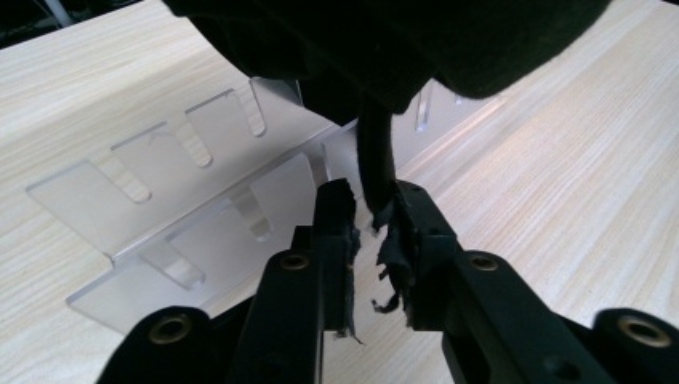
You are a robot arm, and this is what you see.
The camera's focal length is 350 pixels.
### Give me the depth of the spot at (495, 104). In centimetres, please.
27.7

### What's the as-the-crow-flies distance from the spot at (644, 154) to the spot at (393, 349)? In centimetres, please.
22.7

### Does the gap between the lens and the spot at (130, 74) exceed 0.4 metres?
no

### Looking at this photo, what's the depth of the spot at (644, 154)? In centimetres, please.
24.3

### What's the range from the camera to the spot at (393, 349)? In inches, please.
6.9

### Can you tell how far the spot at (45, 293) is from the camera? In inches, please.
8.0

